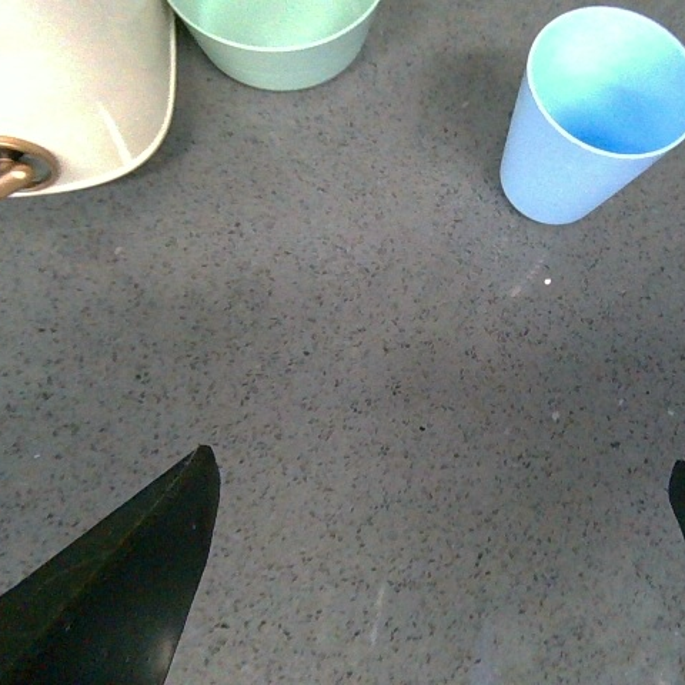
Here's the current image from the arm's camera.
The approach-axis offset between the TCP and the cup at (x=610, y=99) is 236 mm.
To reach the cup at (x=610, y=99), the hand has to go right.
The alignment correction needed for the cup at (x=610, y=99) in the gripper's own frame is 104 mm right and 36 mm up.
